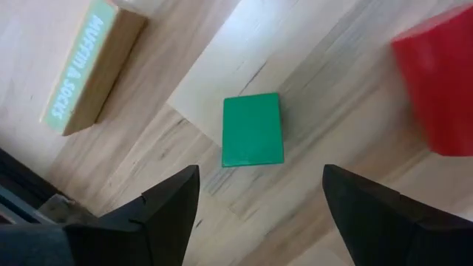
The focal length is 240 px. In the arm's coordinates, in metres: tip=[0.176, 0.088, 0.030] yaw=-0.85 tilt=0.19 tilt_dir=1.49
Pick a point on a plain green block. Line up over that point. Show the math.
Plain green block: pixel (252, 129)
Where the gripper would land: (261, 169)
Error right in the picture ≈ -0.006 m
Error up in the picture ≈ 0.019 m
Picture right, in the arm's axes = (cos(yaw), sin(yaw)) = (cos(-0.85), sin(-0.85)) = (0.660, -0.751)
Picture up, in the arm's axes = (-sin(yaw), cos(yaw)) = (0.751, 0.660)
Move = error right · picture right + error up · picture up = -0.006 · (0.660, -0.751) + 0.019 · (0.751, 0.660) = (0.010, 0.017) m
New position = tip + move = (0.176, 0.088) + (0.010, 0.017) = (0.186, 0.105) m
Length of the move = √(0.010² + 0.017²) = 0.01972 m
Already lined up (within 0.02 m)? 0.01972 < 0.02, so yes
